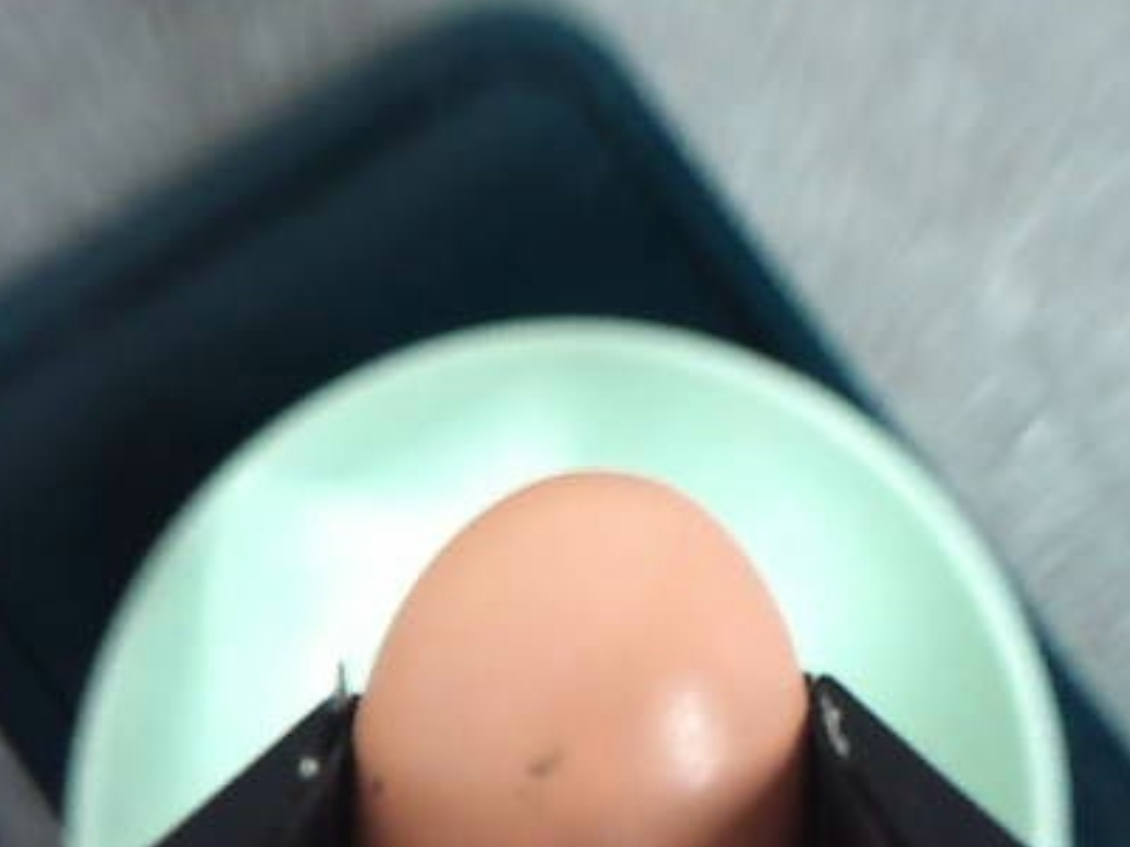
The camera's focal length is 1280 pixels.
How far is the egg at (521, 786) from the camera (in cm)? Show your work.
Physical size: about 3.8 cm
Opposite edges: (360, 786), (798, 786)
Size in pixels = 798 - 360 = 438 px
Depth = focal length * physical size / size in pixels = 1280 * 3.8 / 438 = 11.1 cm
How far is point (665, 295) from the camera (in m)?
0.24
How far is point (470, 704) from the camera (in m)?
0.11
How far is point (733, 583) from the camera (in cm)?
11.3
